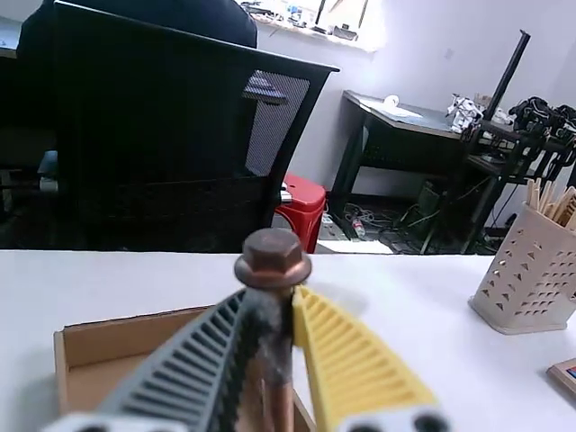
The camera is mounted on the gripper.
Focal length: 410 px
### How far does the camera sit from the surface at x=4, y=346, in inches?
13.7 inches

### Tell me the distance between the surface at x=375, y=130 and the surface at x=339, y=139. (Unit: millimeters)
269 millimeters

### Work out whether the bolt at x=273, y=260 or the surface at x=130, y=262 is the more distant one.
The surface at x=130, y=262

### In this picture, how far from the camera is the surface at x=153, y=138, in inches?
28.5 inches

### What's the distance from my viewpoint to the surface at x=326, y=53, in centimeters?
201.3 centimeters

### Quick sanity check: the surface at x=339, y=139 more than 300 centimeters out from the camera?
No

